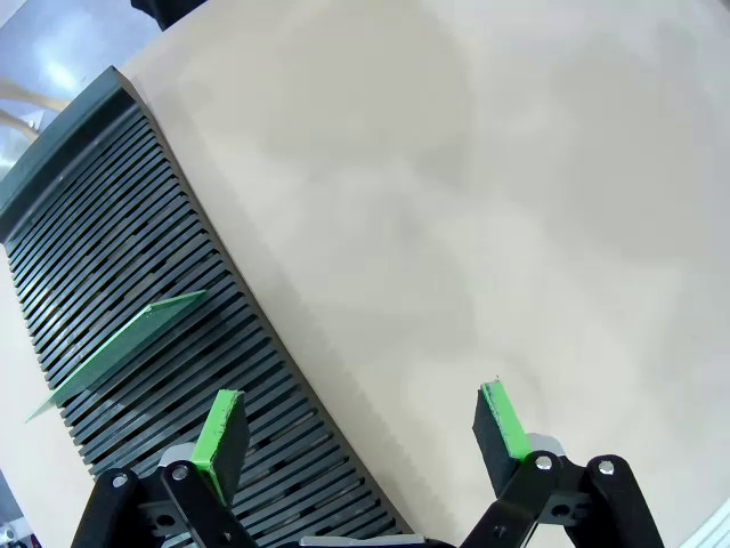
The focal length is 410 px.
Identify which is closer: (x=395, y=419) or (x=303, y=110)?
(x=395, y=419)

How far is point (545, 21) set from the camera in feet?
0.864

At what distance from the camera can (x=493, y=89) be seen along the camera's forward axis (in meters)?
0.259

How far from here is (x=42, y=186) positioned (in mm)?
255

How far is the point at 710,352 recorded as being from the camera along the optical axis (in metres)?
0.220

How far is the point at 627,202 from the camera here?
9.46 inches

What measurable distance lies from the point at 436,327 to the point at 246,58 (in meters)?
0.244

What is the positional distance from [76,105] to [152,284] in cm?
16.0

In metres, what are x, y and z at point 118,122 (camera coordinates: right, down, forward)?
(-0.186, -0.119, 0.258)

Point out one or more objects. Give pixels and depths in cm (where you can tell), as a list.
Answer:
- PCB (120, 346)
- black slotted rack (138, 228): 24.9 cm

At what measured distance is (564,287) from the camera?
0.238m

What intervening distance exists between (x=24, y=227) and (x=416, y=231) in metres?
0.318

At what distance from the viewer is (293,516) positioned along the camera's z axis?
0.213 meters

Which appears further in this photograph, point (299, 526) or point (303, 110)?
point (303, 110)

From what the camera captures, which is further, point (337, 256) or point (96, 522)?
point (337, 256)

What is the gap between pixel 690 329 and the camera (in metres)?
0.224

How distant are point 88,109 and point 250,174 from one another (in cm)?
14.1

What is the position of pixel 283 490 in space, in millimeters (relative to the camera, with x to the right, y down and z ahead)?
(-47, 121, 215)
